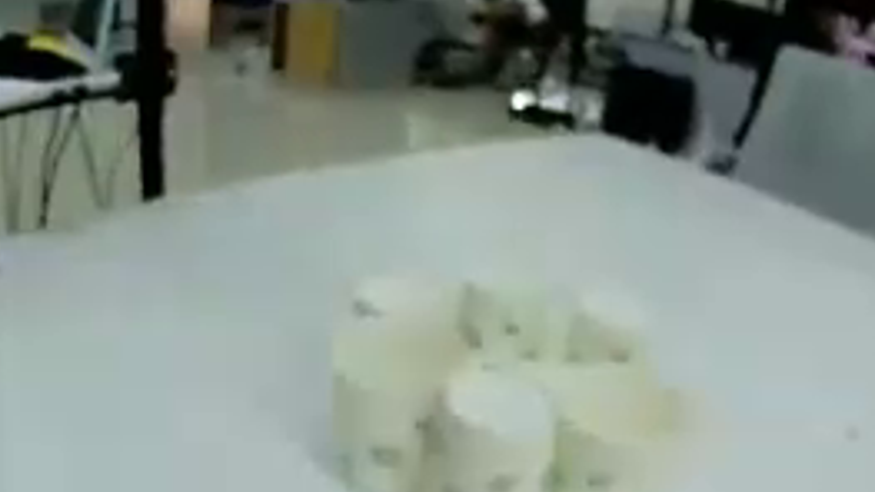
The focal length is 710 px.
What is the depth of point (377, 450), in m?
0.360
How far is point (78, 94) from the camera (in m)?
0.607
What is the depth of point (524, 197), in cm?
89.4
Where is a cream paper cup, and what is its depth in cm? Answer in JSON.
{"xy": [494, 427], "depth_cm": 31.6}
